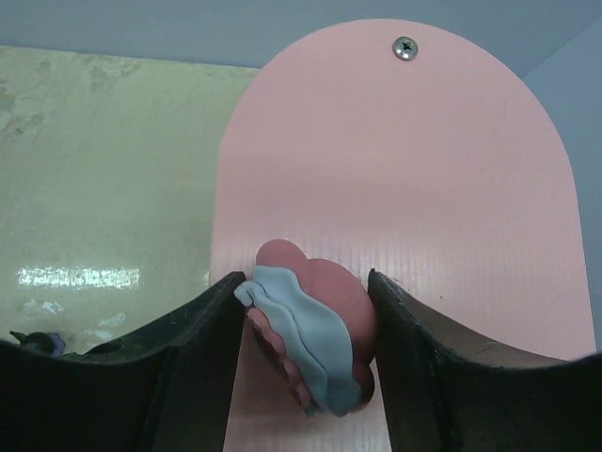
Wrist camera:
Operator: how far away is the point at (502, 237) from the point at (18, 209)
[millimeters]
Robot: Roughly 557 mm
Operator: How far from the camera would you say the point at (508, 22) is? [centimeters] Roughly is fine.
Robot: Roughly 48 cm
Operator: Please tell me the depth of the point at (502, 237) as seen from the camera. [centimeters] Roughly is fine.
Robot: Roughly 18 cm
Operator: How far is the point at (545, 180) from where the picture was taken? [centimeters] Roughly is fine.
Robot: Roughly 18 cm
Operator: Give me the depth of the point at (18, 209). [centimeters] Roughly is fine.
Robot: Roughly 47 cm
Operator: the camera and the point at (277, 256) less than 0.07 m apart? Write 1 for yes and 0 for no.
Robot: 0
